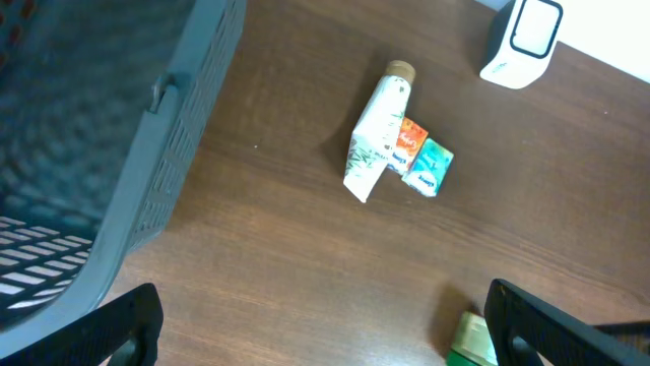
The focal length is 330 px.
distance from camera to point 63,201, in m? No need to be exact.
0.40 m.

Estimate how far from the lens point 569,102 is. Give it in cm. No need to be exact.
60 cm.

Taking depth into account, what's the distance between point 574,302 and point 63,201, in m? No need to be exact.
0.77 m.

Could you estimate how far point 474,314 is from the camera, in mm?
507 mm.

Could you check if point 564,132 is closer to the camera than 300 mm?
No.

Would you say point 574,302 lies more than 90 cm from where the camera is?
No.

